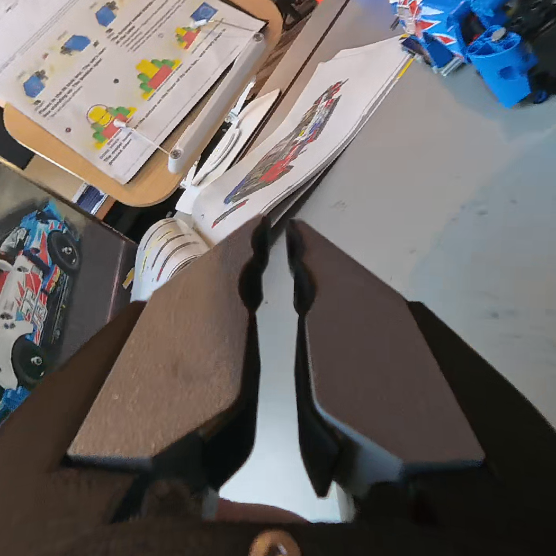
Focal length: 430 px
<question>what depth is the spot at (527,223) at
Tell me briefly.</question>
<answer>In camera coordinates, the spot at (527,223) has a depth of 16.3 centimeters.</answer>
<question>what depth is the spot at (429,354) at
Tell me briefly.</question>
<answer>In camera coordinates, the spot at (429,354) has a depth of 8.3 centimeters.</answer>
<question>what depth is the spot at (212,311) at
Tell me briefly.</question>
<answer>In camera coordinates, the spot at (212,311) has a depth of 9.3 centimeters.</answer>
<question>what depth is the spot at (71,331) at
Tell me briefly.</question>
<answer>In camera coordinates, the spot at (71,331) has a depth of 56.4 centimeters.</answer>
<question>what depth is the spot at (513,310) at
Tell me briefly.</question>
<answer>In camera coordinates, the spot at (513,310) has a depth of 14.9 centimeters.</answer>
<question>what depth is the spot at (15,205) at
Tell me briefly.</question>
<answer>In camera coordinates, the spot at (15,205) has a depth of 50.6 centimeters.</answer>
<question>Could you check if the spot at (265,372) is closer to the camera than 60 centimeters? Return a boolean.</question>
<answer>true</answer>
